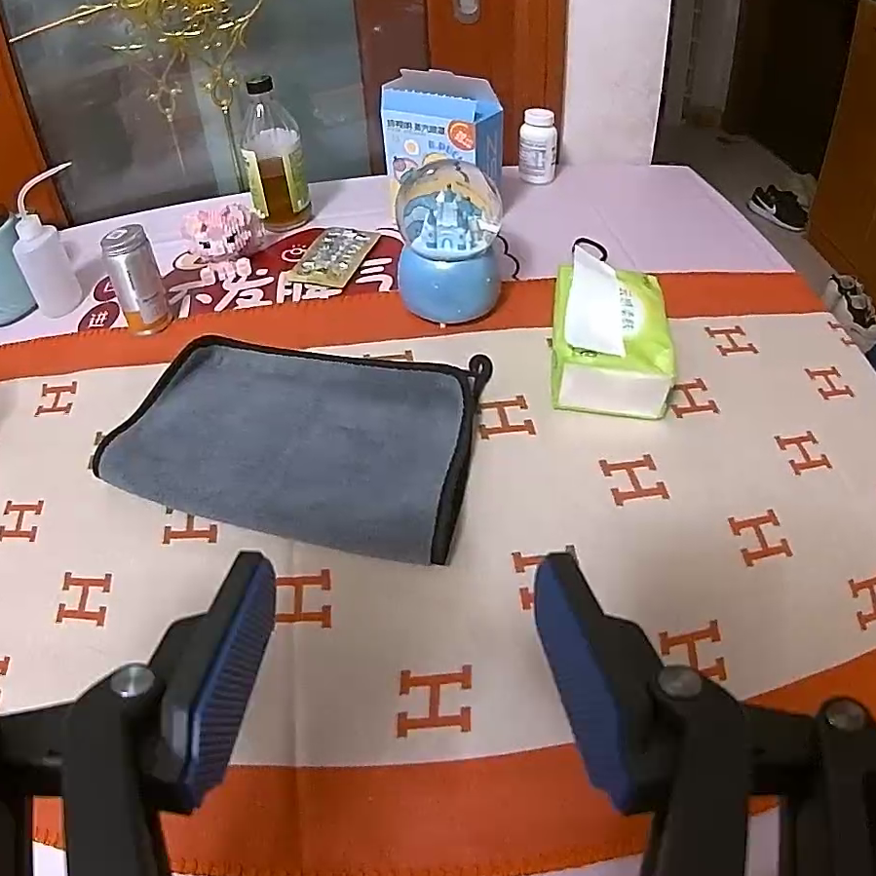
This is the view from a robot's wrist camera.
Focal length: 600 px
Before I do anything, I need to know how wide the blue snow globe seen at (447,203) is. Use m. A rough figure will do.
0.08 meters
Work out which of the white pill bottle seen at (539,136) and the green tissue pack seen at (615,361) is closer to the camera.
the green tissue pack
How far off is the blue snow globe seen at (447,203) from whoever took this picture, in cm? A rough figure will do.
51 centimeters
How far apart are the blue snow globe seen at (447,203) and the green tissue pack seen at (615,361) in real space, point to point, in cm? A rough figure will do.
20 centimeters
